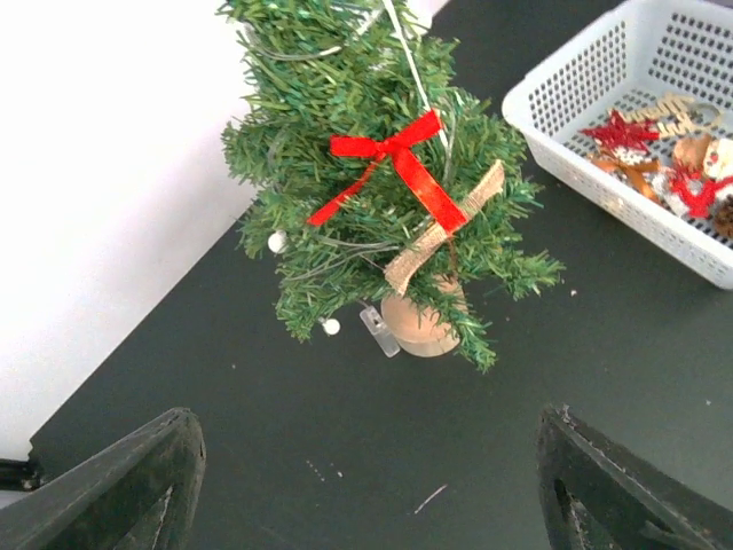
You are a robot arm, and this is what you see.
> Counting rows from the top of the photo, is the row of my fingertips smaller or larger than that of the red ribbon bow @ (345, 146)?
Larger.
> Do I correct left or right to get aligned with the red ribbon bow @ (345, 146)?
Left.
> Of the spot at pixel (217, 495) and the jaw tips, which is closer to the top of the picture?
The jaw tips.
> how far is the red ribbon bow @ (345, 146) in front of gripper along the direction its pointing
202 mm.
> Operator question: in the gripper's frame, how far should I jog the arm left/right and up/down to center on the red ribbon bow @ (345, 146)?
Left: 18 mm / up: 26 mm.
